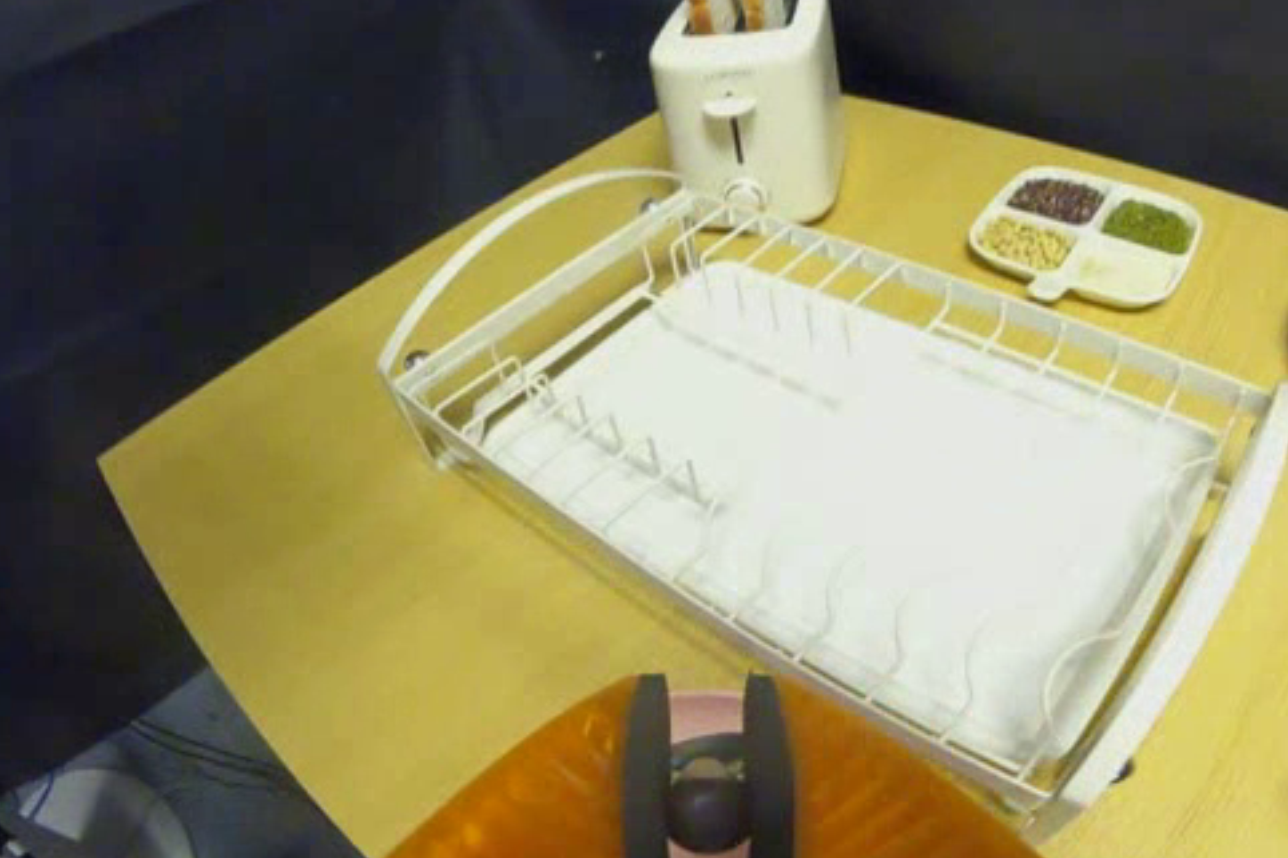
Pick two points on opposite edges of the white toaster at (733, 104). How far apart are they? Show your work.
Real size ≈ 12.5 cm
Endpoints: (659, 114), (836, 92)
Size in the image = √((836 − 659)² + (114 − 92)²) = 178 px
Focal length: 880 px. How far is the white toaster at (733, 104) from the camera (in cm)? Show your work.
Distance from the camera = focal length × real size ÷ size in the image = 880 × 12.5 ÷ 178 = 61.8 cm
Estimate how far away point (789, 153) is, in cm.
60.3
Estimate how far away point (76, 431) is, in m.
0.78
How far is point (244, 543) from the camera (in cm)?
45.2
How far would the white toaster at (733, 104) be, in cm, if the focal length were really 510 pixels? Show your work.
Distance from the camera = focal length × real size ÷ size in the image = 510 × 12.5 ÷ 178 = 35.8 cm
